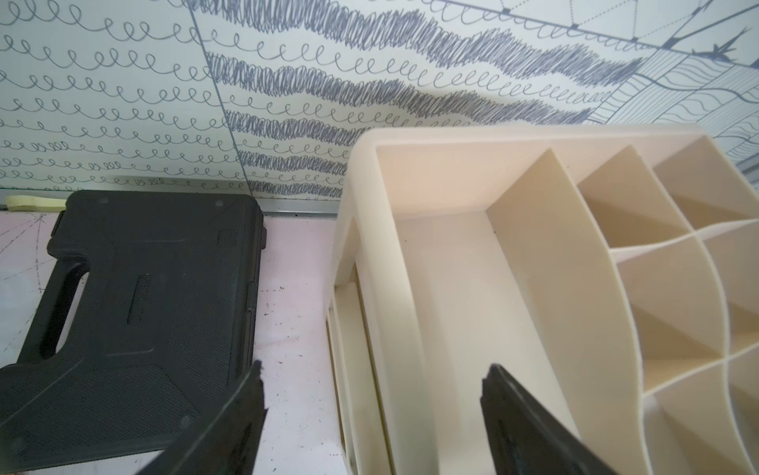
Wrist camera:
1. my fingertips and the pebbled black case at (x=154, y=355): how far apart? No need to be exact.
25 cm
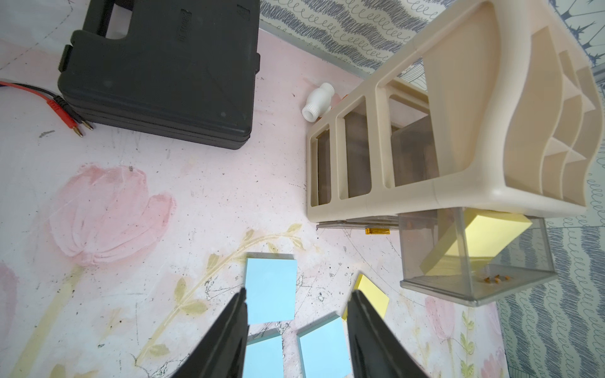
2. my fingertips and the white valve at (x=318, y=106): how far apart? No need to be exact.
34 cm
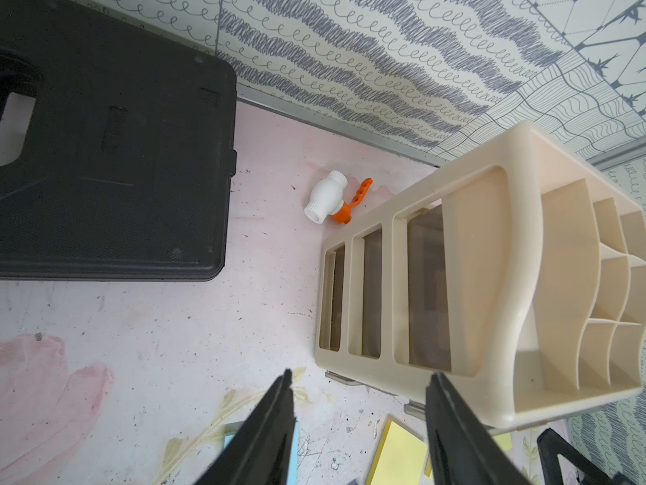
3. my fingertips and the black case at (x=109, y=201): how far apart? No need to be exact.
26 cm
